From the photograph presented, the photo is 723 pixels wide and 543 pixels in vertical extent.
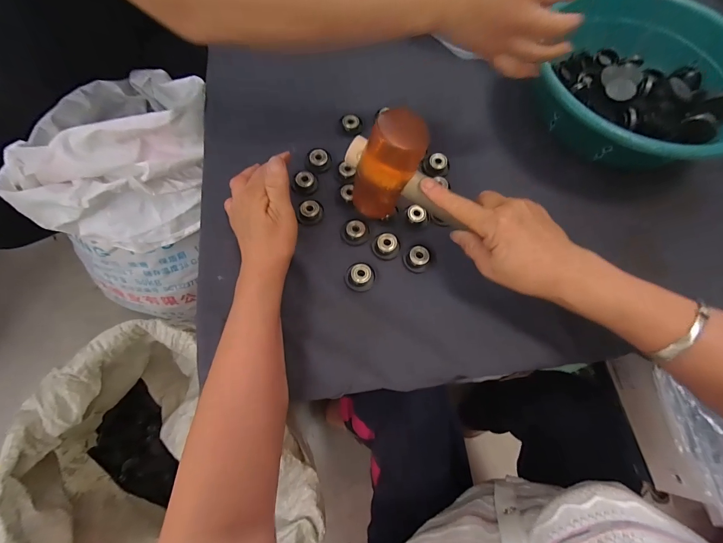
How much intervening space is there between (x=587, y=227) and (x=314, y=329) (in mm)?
363

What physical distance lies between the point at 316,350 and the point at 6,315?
1103mm

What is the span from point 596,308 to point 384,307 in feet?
0.611

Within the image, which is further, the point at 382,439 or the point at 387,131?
the point at 382,439

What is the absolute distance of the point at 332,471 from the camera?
0.739 m

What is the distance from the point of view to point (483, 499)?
0.330 metres

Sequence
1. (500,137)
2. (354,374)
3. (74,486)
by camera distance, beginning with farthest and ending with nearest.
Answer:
(74,486) > (500,137) > (354,374)

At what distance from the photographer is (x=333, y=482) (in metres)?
0.732

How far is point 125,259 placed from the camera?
1.818ft

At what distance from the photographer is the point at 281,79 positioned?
0.401 meters

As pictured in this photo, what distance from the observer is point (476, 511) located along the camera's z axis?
1.022 ft

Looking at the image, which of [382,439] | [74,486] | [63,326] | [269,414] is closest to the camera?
[269,414]

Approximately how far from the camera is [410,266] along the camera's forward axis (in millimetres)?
368

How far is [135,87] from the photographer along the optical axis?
618 millimetres

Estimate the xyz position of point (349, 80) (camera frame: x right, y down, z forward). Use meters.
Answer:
(-0.015, -0.243, 0.416)

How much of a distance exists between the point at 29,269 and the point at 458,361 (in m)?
1.207

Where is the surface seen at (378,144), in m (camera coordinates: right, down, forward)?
(0.016, -0.116, 0.299)

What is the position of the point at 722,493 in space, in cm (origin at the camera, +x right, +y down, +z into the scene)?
(57.4, 35.3, 52.2)

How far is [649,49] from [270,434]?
67.5 cm

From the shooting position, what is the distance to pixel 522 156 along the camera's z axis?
430 mm

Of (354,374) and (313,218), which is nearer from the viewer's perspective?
(354,374)

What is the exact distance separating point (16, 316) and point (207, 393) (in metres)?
1.060

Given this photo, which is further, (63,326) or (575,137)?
(63,326)
